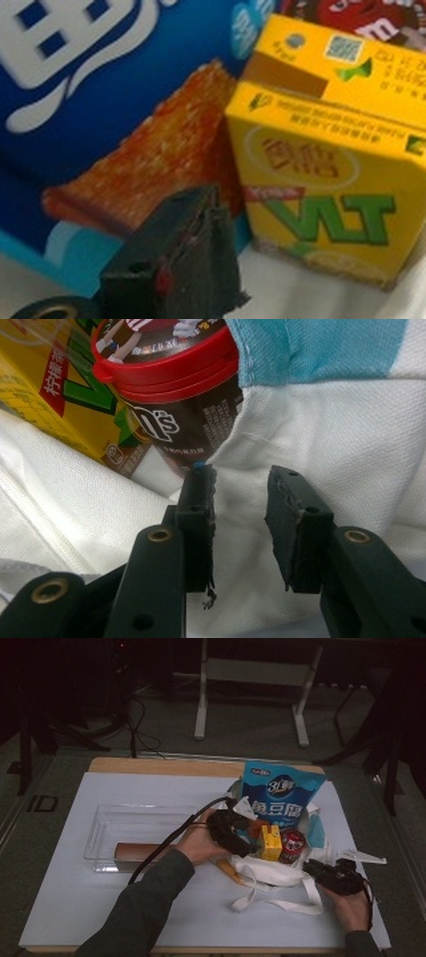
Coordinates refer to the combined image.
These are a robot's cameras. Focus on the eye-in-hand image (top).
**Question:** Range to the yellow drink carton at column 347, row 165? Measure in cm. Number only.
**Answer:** 14

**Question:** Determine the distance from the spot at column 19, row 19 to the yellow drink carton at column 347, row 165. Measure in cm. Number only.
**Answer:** 8

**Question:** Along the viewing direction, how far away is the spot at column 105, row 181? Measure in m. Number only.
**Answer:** 0.15

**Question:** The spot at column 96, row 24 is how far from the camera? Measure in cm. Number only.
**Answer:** 12

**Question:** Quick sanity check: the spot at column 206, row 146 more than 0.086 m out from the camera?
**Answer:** yes

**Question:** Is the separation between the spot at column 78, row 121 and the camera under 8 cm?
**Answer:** no

